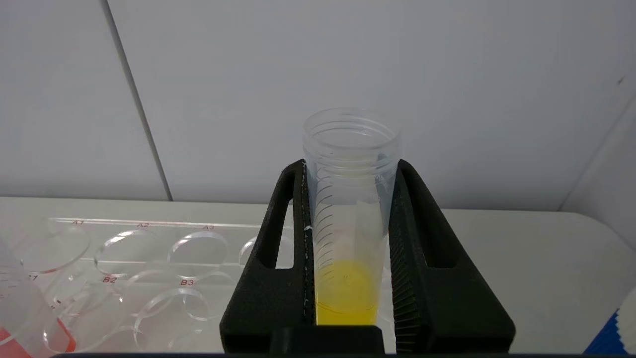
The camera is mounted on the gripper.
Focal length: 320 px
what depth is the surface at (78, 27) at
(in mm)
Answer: 222 millimetres
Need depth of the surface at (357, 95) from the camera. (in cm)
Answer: 25.8 centimetres
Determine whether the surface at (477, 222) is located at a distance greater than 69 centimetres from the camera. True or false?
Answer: false
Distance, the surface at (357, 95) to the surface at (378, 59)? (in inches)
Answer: 1.2 inches
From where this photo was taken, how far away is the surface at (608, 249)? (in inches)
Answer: 10.8 inches
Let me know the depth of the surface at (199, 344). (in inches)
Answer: 7.5 inches
